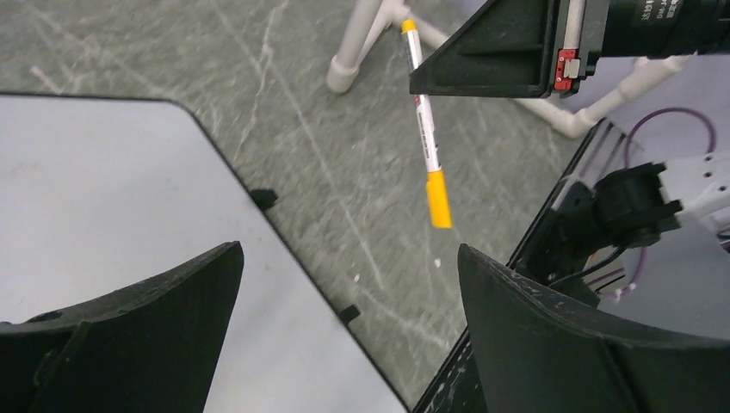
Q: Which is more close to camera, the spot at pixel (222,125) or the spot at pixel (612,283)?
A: The spot at pixel (222,125).
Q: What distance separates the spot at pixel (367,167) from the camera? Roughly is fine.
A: Approx. 479 millimetres.
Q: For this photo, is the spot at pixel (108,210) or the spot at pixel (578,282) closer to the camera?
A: The spot at pixel (108,210).
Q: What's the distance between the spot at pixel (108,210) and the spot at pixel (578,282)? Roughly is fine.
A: Approx. 546 millimetres.
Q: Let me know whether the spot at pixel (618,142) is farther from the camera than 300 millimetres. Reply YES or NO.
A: YES.
